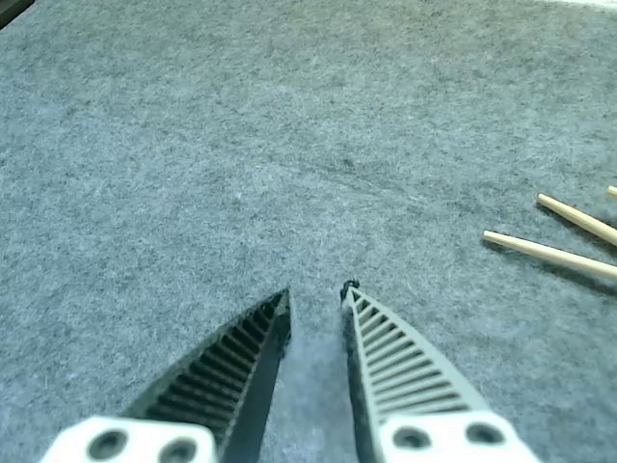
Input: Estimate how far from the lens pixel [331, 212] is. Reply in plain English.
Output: Estimated at 0.22 meters.
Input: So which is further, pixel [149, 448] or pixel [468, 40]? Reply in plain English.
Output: My answer is pixel [468, 40].
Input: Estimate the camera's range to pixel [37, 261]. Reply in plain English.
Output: Maybe 0.24 meters.
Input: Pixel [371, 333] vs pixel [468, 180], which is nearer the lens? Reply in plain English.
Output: pixel [371, 333]
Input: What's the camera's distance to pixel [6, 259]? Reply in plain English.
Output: Pixel [6, 259] sits about 0.24 meters away.
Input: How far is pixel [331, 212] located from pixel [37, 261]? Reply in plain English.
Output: About 0.16 meters apart.
